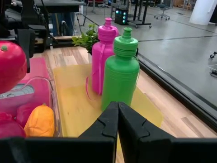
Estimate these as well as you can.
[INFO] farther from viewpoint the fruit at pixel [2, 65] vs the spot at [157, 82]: The spot at [157, 82].
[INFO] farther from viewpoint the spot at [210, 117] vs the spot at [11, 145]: The spot at [210, 117].
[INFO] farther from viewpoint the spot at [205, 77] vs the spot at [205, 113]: The spot at [205, 77].
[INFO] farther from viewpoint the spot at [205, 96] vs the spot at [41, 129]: The spot at [205, 96].
